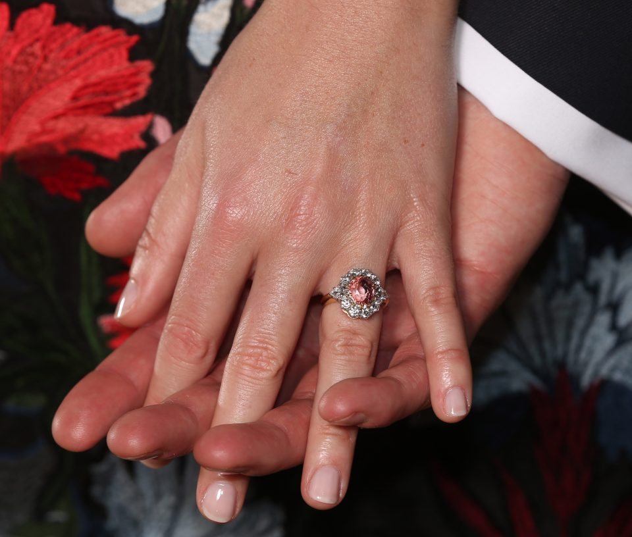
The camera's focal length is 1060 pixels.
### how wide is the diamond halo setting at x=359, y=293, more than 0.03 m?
No.

